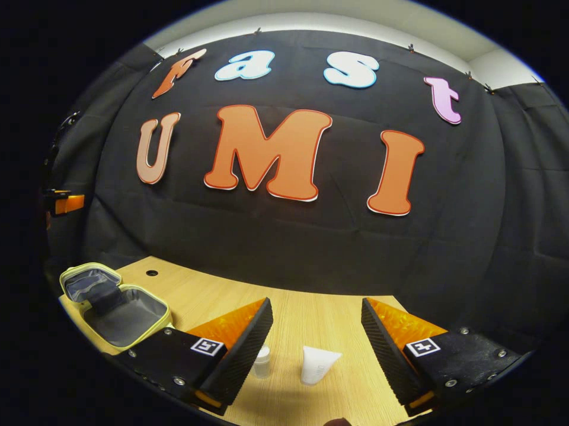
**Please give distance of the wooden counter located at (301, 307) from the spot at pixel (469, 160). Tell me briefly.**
Approximately 0.879 meters.

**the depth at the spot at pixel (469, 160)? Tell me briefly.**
Looks like 0.433 meters.

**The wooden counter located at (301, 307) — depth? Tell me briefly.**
Roughly 0.543 meters.

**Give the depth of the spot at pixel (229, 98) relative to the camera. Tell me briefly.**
About 0.525 meters from the camera.

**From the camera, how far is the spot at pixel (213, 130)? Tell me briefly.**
Close to 0.551 meters.

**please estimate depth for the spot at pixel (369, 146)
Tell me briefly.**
The depth is 0.492 meters.

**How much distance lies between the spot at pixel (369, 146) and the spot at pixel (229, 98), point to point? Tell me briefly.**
It comes to 0.503 meters.

